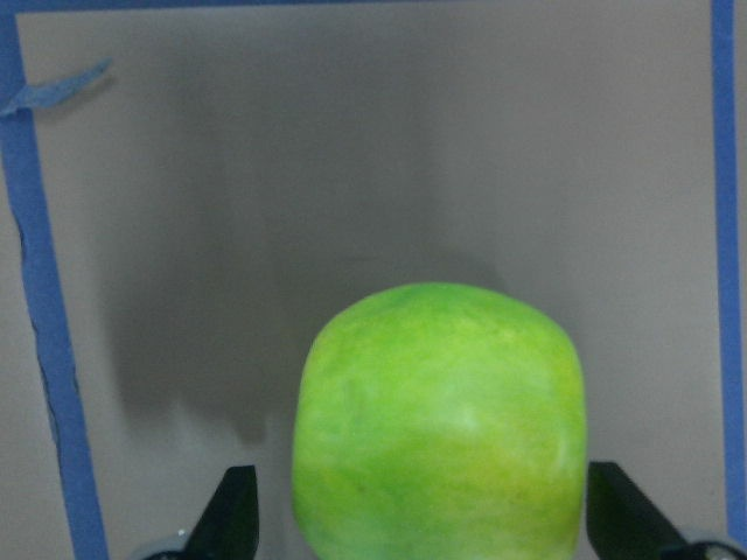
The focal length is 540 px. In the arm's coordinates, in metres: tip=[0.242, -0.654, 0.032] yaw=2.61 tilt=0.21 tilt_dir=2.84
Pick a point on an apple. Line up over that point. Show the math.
Apple: pixel (439, 432)
Going straight down, the gripper lands at: (418, 476)
Gap right in the picture ≈ -0.002 m
Gap up in the picture ≈ 0.022 m
Picture right, in the arm's axes = (cos(yaw), sin(yaw)) = (cos(2.61), sin(2.61)) = (-0.862, 0.507)
Picture up, in the arm's axes = (-sin(yaw), cos(yaw)) = (-0.507, -0.862)
Move = gap right × picture right + gap up × picture up = -0.002 × (-0.862, 0.507) + 0.022 × (-0.507, -0.862) = (-0.009, -0.020) m
New position = tip + move = (0.242, -0.654) + (-0.009, -0.020) = (0.233, -0.674) m
Distance to move = √((-0.009)² + (-0.020)²) = 0.022 m
Already lined up (within 0.02 m)? 0.022 ≥ 0.02, so no
